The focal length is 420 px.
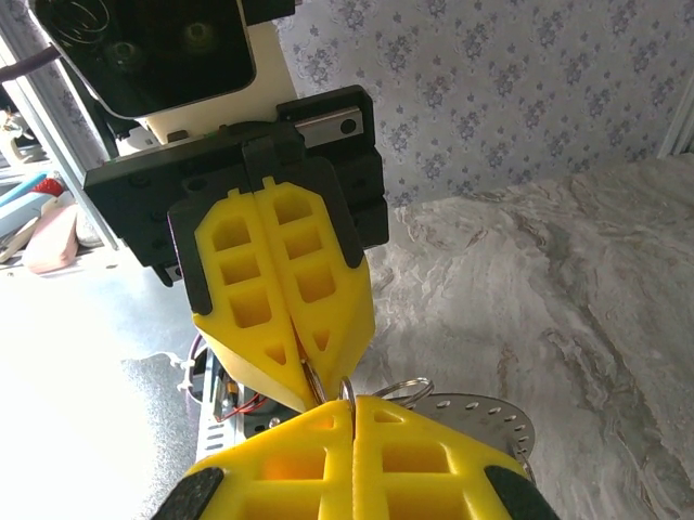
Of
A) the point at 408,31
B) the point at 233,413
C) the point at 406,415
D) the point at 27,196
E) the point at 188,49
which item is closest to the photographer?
the point at 406,415

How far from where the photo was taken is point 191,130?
15.1 cm

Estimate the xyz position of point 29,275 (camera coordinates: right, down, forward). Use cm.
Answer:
(-51.4, 2.4, 67.6)

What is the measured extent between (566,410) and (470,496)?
1.394 ft

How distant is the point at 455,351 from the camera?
48.2 cm

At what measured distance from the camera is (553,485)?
1.199ft

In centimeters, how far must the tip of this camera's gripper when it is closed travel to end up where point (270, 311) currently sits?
3.8

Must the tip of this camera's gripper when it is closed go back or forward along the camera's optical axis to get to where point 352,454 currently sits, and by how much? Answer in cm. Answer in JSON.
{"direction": "back", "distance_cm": 2.6}

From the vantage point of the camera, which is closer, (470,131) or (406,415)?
(406,415)

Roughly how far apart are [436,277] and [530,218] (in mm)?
197

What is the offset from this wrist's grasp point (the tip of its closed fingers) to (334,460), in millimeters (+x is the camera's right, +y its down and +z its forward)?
(-3, -4, -27)

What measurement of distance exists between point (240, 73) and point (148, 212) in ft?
0.20

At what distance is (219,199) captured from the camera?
0.13 meters

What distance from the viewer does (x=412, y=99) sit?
0.65 meters

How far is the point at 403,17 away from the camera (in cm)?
58.0

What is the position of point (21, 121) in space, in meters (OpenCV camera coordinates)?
(-0.708, -0.300, 0.907)

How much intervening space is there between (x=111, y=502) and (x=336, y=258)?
0.42 m

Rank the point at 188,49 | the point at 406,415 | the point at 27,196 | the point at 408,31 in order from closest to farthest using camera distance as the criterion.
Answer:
the point at 406,415
the point at 188,49
the point at 408,31
the point at 27,196

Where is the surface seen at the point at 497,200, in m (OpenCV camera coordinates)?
(0.243, -0.098, 0.691)

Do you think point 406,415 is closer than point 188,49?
Yes

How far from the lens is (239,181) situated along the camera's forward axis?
0.443 ft

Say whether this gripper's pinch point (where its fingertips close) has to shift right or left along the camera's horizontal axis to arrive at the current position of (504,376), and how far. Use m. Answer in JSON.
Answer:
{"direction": "right", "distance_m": 0.166}

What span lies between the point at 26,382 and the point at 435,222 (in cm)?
59.2

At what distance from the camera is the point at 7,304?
0.63 meters

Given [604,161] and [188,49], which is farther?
[604,161]

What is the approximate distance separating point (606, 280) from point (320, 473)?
57.2 cm

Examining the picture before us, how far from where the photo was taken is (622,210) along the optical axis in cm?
63.8
